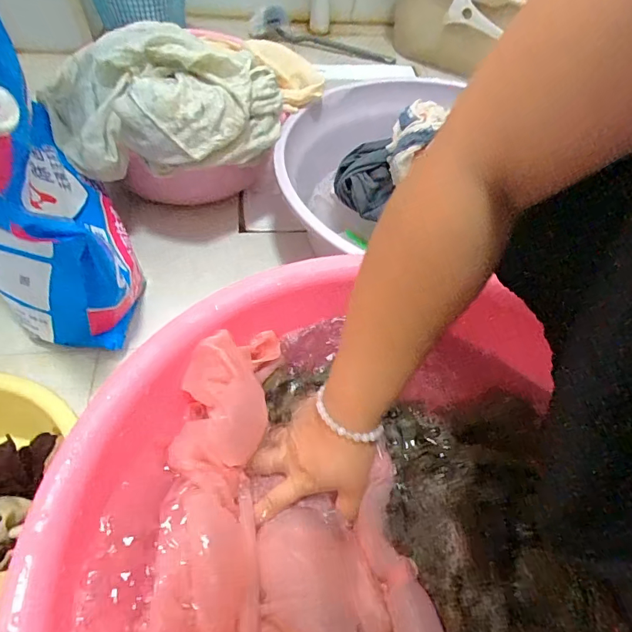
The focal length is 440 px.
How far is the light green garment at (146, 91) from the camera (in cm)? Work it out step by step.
Endpoints: (47, 113), (276, 80)
Actual size ≈ 29.0 cm
Apparent size = √((276 - 47)² + (113 - 80)²) = 231 px
Distance = focal length · actual size / apparent size = 440 · 29.0 / 231 = 55.2 cm
